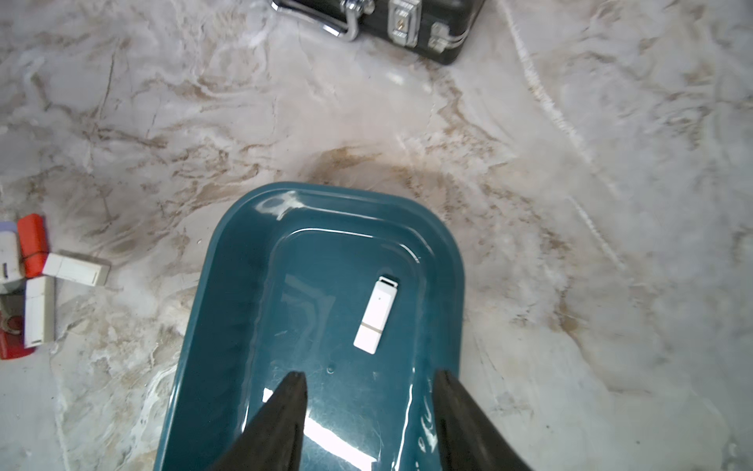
* **fingers to the white flash drive at [385, 288] forward along the tool axis:** 0.110 metres
* **side shift to align with the white flash drive at [385, 288]:** 0.010 metres right
